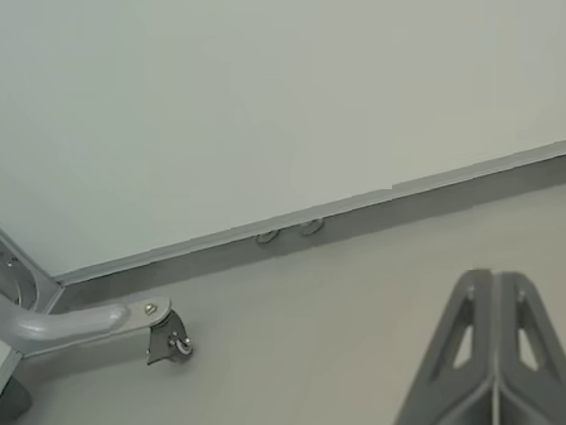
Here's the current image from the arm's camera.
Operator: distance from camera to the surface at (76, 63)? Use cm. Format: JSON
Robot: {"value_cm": 76.5}
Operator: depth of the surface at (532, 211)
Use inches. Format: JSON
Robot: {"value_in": 29.1}
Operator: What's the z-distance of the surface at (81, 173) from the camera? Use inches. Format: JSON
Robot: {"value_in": 34.1}
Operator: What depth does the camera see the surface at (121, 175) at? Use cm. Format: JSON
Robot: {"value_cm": 85.6}
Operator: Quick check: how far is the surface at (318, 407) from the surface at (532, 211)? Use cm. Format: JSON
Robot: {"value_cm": 35.1}
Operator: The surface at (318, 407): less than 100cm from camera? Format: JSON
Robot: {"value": true}
